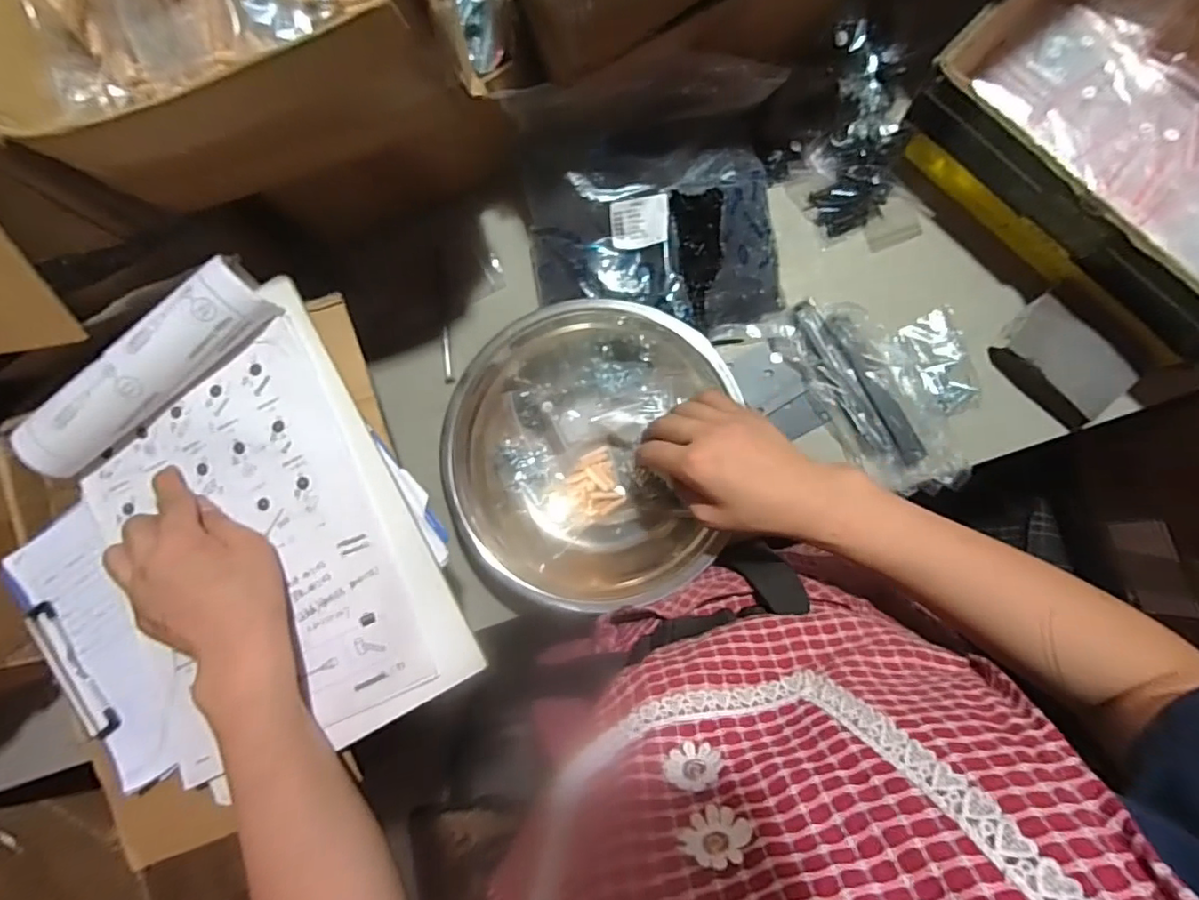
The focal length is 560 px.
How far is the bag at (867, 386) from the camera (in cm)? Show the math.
Edges: (804, 300), (929, 488)
Actual size ≈ 19.5 cm
Apparent size = √((929 − 804)² + (488 − 300)²) = 226 px
Depth = focal length × actual size / apparent size = 560 × 19.5 / 226 = 48.3 cm
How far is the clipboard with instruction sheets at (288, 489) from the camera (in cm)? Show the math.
Edges: (117, 338), (345, 748)
Actual size ≈ 33.6 cm
Apparent size = √((345 − 117)² + (748 − 338)²) = 469 px
Depth = focal length × actual size / apparent size = 560 × 33.6 / 469 = 40.1 cm
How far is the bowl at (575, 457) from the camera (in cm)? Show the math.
Edges: (591, 299), (591, 615)
Actual size ≈ 28.3 cm
Apparent size = 615 − 299 = 316 px
Depth = focal length × actual size / apparent size = 560 × 28.3 / 316 = 50.2 cm
